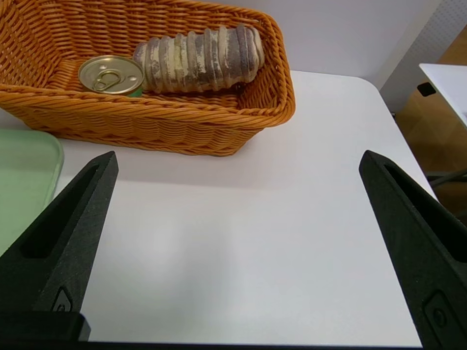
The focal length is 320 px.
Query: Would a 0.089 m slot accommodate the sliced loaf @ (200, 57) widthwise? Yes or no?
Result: yes
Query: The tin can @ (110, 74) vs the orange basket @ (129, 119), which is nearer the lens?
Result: the orange basket
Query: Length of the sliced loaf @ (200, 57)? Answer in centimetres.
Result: about 13.5 cm
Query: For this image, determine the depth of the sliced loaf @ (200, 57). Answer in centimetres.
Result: about 34.8 cm
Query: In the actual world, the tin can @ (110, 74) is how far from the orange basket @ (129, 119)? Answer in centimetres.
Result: about 8.3 cm
